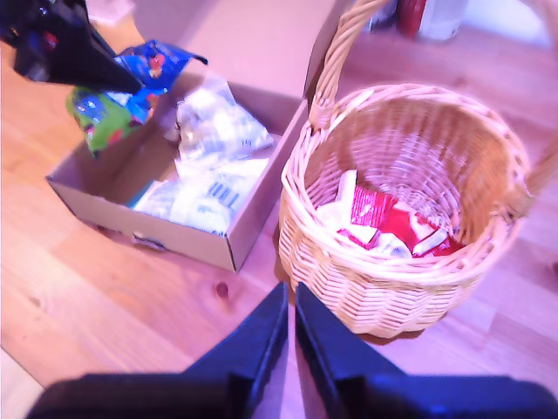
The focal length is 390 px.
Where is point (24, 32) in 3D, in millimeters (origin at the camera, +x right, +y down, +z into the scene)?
(-179, -123, 271)

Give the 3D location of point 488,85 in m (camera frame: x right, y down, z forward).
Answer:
(0.291, -0.180, 0.566)

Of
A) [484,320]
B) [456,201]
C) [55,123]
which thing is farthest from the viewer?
[55,123]

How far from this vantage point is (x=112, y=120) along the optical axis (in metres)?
0.345

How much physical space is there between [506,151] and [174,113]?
0.400 m

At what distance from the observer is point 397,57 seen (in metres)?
0.610

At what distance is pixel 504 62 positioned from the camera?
0.596 metres

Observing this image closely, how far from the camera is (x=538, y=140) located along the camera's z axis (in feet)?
1.631

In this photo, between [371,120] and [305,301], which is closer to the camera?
[305,301]

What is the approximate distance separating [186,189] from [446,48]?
47.7 centimetres

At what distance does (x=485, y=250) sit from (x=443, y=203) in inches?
6.20

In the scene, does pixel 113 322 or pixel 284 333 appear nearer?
pixel 284 333

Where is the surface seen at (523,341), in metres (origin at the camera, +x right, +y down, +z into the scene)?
(0.209, 0.114, 0.347)

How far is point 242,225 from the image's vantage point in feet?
1.165

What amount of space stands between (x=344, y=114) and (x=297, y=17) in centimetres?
21.3

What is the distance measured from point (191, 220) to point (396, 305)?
0.204 meters

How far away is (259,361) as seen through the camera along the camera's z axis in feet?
0.271

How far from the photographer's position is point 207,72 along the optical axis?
0.476 m

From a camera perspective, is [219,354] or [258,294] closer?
[219,354]

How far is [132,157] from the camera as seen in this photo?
484 mm

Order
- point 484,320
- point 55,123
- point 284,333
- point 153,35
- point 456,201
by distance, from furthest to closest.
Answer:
point 55,123 > point 153,35 > point 456,201 > point 484,320 > point 284,333

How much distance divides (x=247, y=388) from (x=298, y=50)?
46.3 centimetres

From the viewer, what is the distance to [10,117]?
541 millimetres
